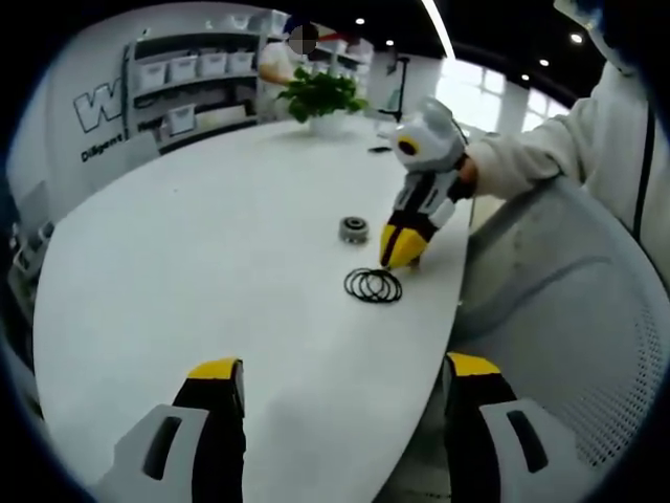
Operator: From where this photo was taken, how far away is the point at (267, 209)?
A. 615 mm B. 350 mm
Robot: B
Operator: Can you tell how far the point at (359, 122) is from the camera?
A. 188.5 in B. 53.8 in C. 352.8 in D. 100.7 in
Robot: B
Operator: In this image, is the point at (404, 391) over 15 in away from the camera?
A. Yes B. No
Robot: B
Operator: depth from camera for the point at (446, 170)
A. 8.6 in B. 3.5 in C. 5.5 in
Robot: A
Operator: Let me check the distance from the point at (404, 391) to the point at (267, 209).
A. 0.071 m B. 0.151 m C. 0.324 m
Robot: C
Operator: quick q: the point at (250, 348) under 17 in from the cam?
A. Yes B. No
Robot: A
